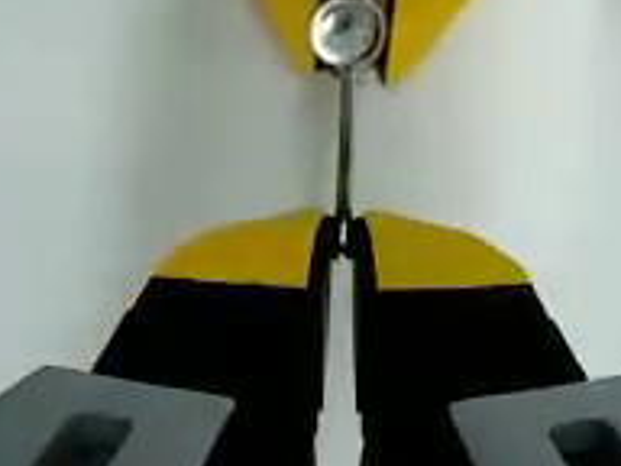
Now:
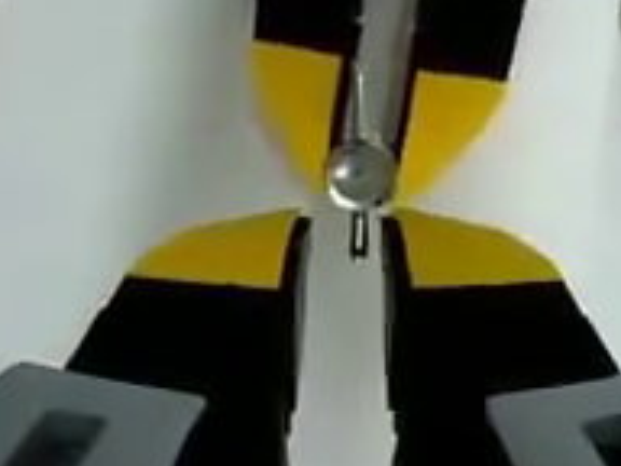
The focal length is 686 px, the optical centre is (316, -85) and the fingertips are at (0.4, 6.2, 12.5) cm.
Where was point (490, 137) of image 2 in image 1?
[479, 7]
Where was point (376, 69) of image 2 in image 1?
out of view
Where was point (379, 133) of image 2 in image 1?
out of view
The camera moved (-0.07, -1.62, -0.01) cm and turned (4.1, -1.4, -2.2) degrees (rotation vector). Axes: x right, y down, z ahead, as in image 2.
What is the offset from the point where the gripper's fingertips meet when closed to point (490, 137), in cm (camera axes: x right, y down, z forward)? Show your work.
Match in image 1: (479, 7)
Lens distortion: too large to triangulate
Estimated depth ≈ 17.5 cm
Right of the camera ≈ 4.7 cm
Down from the camera ≈ 6.0 cm
Offset = (right, down, depth) - fingertips = (4.7, 6.0, 17.5) - (0.4, 6.2, 12.5) = (4.3, -0.2, 5.0) cm
Between the fingers? no
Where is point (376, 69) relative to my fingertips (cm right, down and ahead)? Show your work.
Match in image 1: out of view, so can't triangulate
Estimated depth ≈ 18.4 cm
Right of the camera = (x - centre x) · depth / focal length = (376 - 316) · 18.4 / 686 = 1.6 cm
Down from the camera = (y - centre y) · depth / focal length = (69 - (-85)) · 18.4 / 686 = 4.1 cm
Offset = (right, down, depth) - fingertips = (1.6, 4.1, 18.4) - (0.4, 6.2, 12.5) = (1.2, -2.1, 5.9) cm
Between the fingers? no
